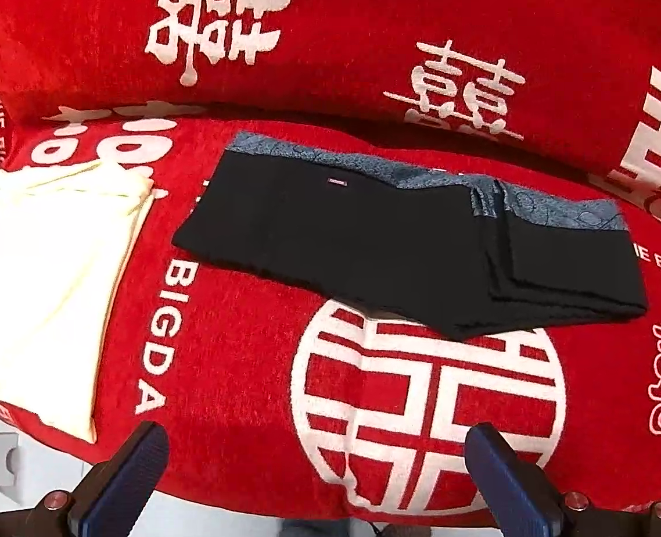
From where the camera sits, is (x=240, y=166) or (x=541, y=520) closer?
(x=541, y=520)

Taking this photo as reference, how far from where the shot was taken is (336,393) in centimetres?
33.9

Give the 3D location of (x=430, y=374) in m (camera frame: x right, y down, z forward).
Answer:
(0.102, 0.105, 0.341)

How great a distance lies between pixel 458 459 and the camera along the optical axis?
308 millimetres

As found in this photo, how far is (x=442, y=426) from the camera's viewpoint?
31.9 centimetres

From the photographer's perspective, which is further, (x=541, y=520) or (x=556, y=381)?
(x=556, y=381)

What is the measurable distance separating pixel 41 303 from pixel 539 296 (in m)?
0.578

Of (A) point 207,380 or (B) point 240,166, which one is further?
(B) point 240,166

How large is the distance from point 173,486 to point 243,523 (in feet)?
1.547

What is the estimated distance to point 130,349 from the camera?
32.8 centimetres

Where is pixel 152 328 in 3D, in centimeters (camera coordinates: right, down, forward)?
(-18.6, 5.8, 33.9)

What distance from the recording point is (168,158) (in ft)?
1.482

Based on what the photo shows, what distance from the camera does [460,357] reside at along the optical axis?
0.343m

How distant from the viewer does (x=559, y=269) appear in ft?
1.125

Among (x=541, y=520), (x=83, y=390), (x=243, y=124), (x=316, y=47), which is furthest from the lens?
(x=243, y=124)

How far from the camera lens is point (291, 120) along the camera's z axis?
493 millimetres

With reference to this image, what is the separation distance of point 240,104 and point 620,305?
0.574 meters

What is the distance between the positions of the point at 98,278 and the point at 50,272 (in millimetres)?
86

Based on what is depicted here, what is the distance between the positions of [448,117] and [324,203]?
209mm

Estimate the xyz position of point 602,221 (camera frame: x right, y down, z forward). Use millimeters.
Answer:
(351, -75, 367)

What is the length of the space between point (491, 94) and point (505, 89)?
0.022 m

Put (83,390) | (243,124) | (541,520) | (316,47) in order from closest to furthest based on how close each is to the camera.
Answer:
(541,520) < (83,390) < (316,47) < (243,124)

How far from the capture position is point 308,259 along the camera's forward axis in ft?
1.209
